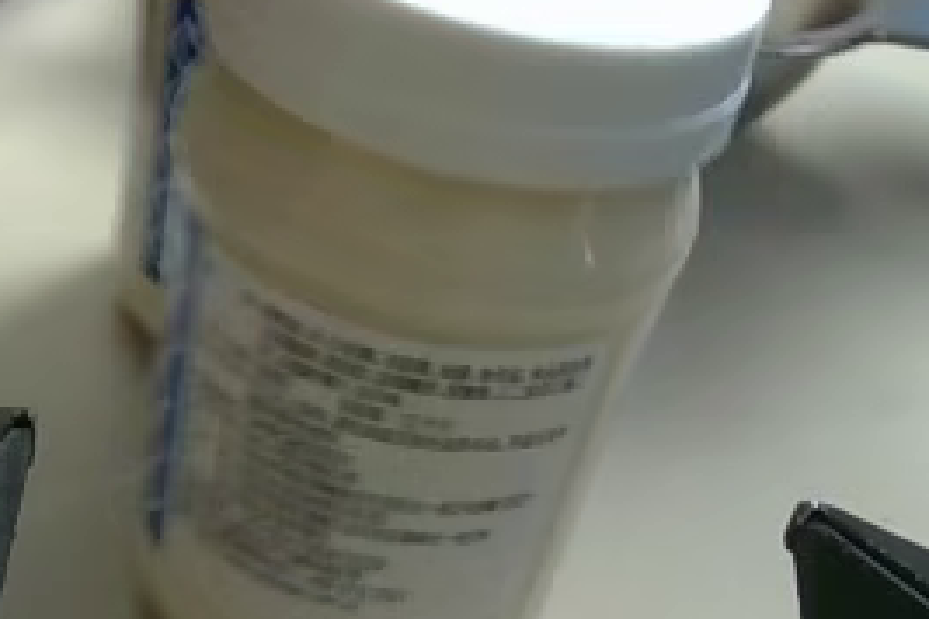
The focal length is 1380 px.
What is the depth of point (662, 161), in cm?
14.4
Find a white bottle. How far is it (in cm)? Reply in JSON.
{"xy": [474, 78], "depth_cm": 13.4}
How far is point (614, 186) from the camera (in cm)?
14.3
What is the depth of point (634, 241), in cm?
15.1
